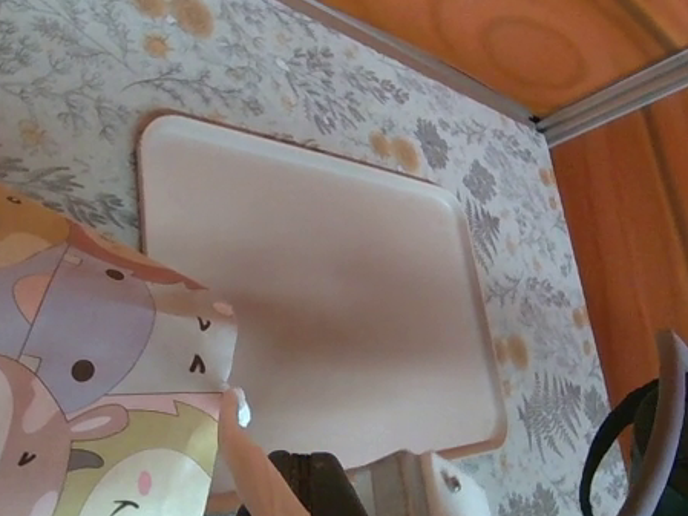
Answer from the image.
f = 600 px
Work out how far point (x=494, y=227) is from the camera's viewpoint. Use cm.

72.3 centimetres

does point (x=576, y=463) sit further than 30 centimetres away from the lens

Yes

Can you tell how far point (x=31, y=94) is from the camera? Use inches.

14.1 inches

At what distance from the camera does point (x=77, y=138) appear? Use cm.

37.2 centimetres

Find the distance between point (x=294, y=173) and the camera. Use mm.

506 millimetres

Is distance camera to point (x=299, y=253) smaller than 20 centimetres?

No

